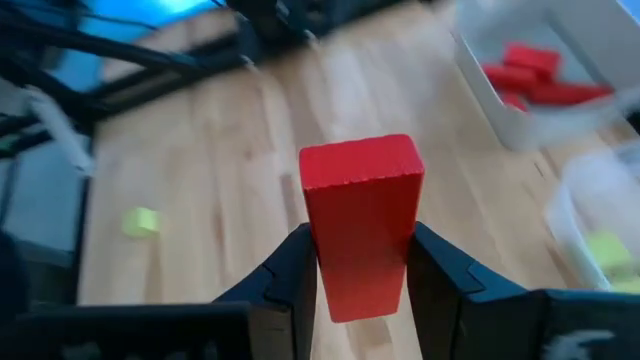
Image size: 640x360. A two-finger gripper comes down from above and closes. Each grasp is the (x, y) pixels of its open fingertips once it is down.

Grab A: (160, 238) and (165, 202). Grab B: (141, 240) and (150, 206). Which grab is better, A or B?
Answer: B

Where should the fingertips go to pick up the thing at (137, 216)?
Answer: [[131, 243], [151, 204]]

